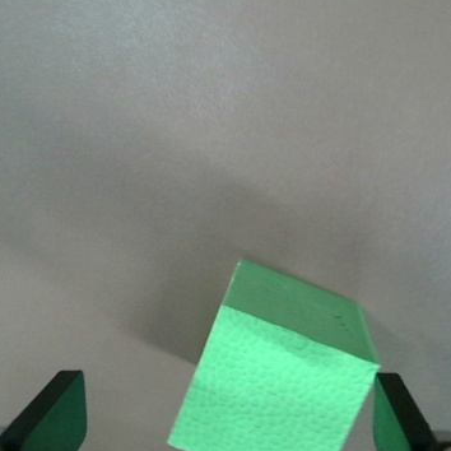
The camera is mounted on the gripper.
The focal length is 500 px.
- How much left-right adjustment before the fingers are lined up with the green block seen at (288, 362)? Report lengths in cm. A rough figure will do.
- 2 cm to the right
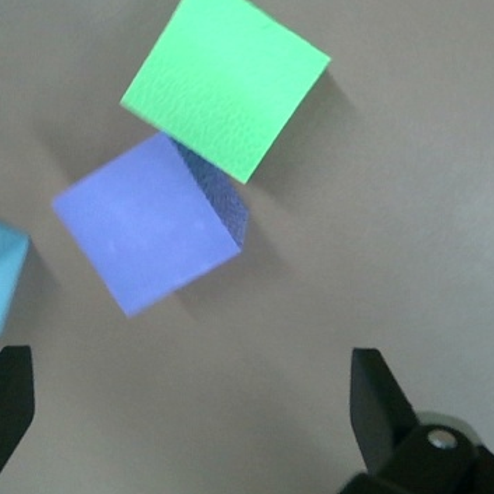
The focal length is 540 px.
- How much left-right adjustment before the fingers are lined up with the green block seen at (226, 76)? Report lengths in cm. A rough figure will do.
- 1 cm to the right
